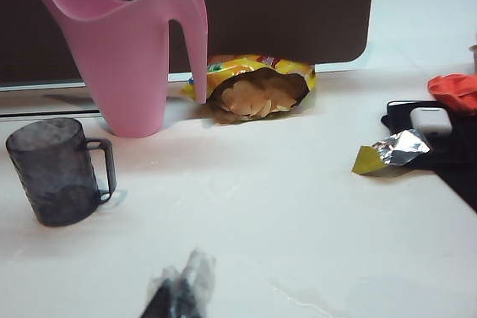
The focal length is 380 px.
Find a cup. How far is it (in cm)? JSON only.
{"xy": [56, 172], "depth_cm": 39.3}
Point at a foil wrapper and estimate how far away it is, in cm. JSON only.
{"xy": [392, 152], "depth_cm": 44.8}
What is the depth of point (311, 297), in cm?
31.6
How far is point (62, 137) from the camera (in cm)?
42.8
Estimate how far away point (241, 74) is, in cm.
62.4
